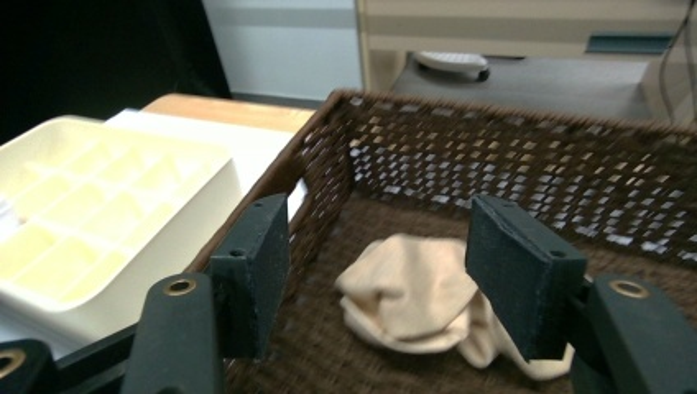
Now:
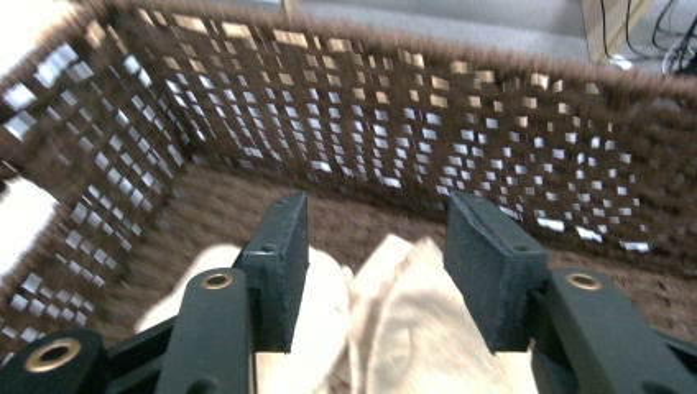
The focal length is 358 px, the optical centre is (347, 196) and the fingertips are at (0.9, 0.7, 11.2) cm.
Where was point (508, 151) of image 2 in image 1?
[579, 178]
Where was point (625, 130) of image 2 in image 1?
[658, 158]
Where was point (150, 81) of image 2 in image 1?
[345, 139]
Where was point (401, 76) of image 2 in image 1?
[508, 130]
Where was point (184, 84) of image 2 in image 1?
[363, 141]
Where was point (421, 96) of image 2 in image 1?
[519, 142]
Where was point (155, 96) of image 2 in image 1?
[345, 147]
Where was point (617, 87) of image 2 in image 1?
[646, 130]
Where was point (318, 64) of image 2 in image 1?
[455, 126]
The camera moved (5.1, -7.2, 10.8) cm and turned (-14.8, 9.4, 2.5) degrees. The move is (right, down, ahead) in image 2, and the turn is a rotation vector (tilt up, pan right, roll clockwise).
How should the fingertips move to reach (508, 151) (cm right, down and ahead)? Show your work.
Match in image 1: (579, 178)
Lens distortion: small
Without the rotation = (579, 178) rotated by (14.8, -9.4, -2.5) degrees = (509, 79)
Shift in y = 79 − 151 = -72 px
Pixels from centre = 79 − 196 = -117 px
Depth = (focal length × move down − pixels from centre × move ahead) ÷ shift = (358 × (-7.2) − (-117) × 10.8) ÷ (-72) = (-2577.6 − (-1263.6)) ÷ (-72) = -1314 ÷ (-72) = 18.2 cm
Right of the camera = (x − centre x) × depth ÷ focal length = (508 − 347) × 18.2 ÷ 358 = 8.2 cm
Down from the camera = (y − centre y) × depth ÷ focal length = (151 − 196) × 18.2 ÷ 358 = -2.3 cm
From the fingertips = (right, down, depth) − fingertips = (8.2, -2.3, 18.2) − (0.9, 0.7, 11.2) = (7.3, -3.0, 7.0) cm
If I closed now, would that point be between the fingertips? no
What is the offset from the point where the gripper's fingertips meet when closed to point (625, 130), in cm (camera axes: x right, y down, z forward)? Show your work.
Match in image 1: (658, 158)
Lens distortion: small
Without the rotation = (658, 158) rotated by (14.8, -9.4, -2.5) degrees = (579, 58)
Shift in y = 58 − 130 = -72 px
Pixels from centre = 58 − 196 = -138 px
Depth = (focal length × move down − pixels from centre × move ahead) ÷ shift = (358 × (-7.2) − (-138) × 10.8) ÷ (-72) = (-2577.6 − (-1490.4)) ÷ (-72) = -1087.2 ÷ (-72) = 15.1 cm
Right of the camera ≈ 11.9 cm
Down from the camera ≈ -2.8 cm
From the fingertips = (right, down, depth) − fingertips = (11.9, -2.8, 15.1) − (0.9, 0.7, 11.2) = (11.0, -3.5, 3.9) cm
If I closed now, would that point be between the fingertips? no
